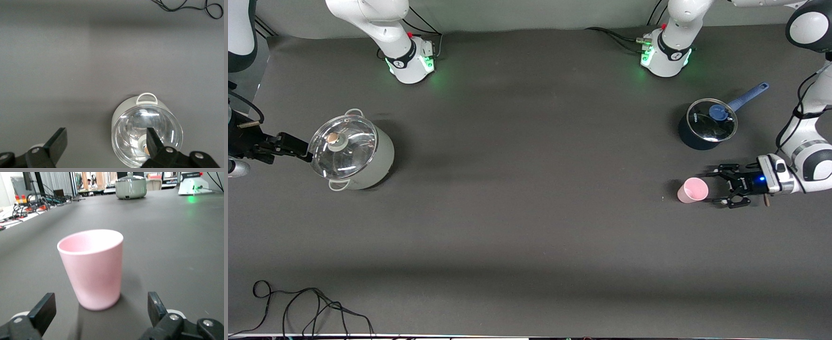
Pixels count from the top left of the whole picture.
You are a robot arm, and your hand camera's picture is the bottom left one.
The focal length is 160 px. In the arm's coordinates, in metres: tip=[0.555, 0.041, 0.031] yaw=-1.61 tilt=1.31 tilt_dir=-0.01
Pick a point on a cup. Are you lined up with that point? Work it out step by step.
Cup: at (91, 266)
Going straight down, the gripper lands at: (105, 321)
Offset right in the picture ≈ -0.005 m
Offset up in the picture ≈ 0.009 m
Picture right, in the arm's axes = (cos(yaw), sin(yaw)) = (cos(-1.61), sin(-1.61)) = (-0.039, -0.999)
Picture up, in the arm's axes = (-sin(yaw), cos(yaw)) = (0.999, -0.039)
Move = offset right × picture right + offset up × picture up = -0.005 × (-0.039, -0.999) + 0.009 × (0.999, -0.039) = (0.009, 0.005) m
Goal = tip + move = (0.555, 0.041) + (0.009, 0.005) = (0.564, 0.046) m
Distance to move = √(0.009² + 0.005²) = 0.010 m
Lined up (within 0.02 m)? 0.010 < 0.02, so yes
